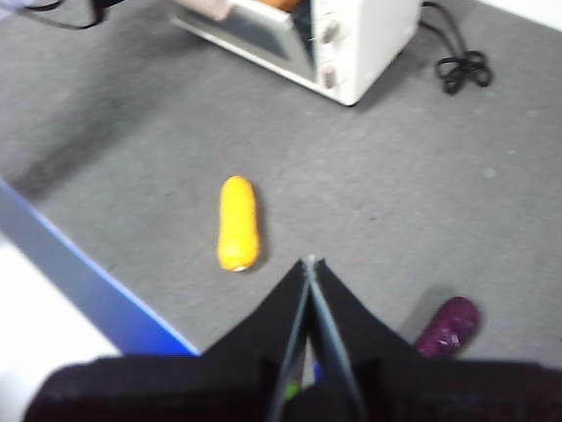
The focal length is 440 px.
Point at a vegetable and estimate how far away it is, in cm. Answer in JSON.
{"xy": [239, 239], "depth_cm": 51.5}
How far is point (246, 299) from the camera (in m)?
0.52
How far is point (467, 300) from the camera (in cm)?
48.1
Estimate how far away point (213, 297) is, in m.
0.52
